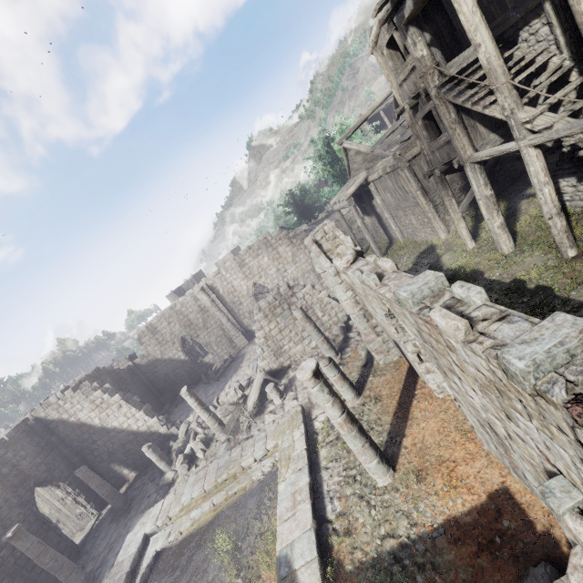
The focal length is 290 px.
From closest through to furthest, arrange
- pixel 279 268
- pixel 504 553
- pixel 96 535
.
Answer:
1. pixel 504 553
2. pixel 96 535
3. pixel 279 268

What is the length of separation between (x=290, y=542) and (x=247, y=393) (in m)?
10.3

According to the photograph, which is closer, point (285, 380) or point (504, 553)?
point (504, 553)

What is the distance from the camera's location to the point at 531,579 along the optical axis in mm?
4410

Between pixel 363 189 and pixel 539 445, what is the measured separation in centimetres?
2142

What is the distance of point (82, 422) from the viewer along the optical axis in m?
17.3

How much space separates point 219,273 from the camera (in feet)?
83.7

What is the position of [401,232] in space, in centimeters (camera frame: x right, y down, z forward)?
(803, -430, 2131)

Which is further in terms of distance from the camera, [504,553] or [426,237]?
[426,237]

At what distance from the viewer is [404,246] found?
2077 centimetres

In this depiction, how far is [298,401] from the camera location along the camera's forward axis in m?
13.6

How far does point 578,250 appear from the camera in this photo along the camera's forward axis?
29.7 feet

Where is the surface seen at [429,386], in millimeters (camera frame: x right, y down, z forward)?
(4239, 2924, 8953)

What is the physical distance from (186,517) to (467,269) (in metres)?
15.6

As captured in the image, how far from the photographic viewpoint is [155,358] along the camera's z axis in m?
26.9

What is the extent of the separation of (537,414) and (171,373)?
93.6ft

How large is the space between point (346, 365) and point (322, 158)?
79.8ft

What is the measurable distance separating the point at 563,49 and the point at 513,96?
200cm

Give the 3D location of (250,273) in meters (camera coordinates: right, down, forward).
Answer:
(-3.57, -1.57, 25.70)

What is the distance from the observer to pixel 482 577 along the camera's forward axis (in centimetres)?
490

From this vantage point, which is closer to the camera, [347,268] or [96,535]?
[347,268]

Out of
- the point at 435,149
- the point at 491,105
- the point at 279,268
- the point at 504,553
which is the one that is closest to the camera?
the point at 504,553

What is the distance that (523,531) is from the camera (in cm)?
500
